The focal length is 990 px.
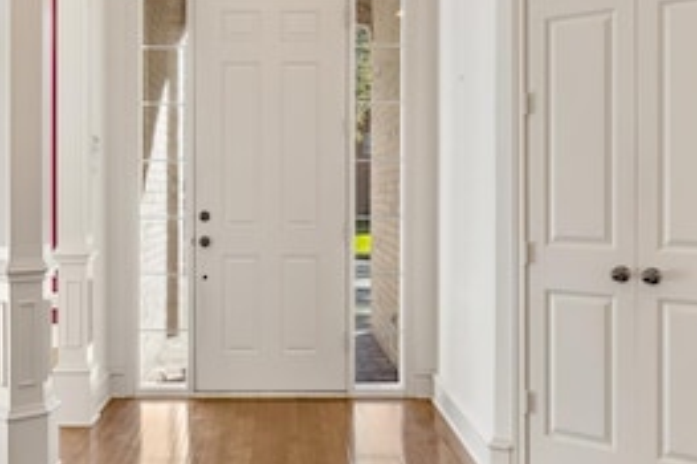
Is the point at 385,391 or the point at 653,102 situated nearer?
the point at 653,102

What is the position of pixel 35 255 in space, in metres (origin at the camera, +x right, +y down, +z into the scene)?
(-1.41, 0.11, 4.36)

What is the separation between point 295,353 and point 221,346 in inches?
18.4

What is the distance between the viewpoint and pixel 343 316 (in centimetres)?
624

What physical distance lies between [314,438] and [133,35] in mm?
2713

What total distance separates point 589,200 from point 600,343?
59 centimetres

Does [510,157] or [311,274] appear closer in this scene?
[510,157]

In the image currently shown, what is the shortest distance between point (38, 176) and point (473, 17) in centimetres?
229

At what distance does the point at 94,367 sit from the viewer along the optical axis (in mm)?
5584

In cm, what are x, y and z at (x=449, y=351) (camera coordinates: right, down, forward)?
(57, 68, 580)

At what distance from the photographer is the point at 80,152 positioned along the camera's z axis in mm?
5380

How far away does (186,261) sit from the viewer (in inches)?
243

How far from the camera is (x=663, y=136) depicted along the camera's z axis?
3.98 metres

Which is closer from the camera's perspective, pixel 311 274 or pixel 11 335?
pixel 11 335

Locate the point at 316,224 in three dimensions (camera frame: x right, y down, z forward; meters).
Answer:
(-0.21, -0.05, 6.20)

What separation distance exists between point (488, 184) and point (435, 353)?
6.12 ft

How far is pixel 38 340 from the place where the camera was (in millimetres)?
4382

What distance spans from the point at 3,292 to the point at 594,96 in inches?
105

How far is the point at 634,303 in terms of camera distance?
4.08 meters

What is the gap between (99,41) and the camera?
5.80 m

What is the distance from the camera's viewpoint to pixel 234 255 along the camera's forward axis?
243 inches
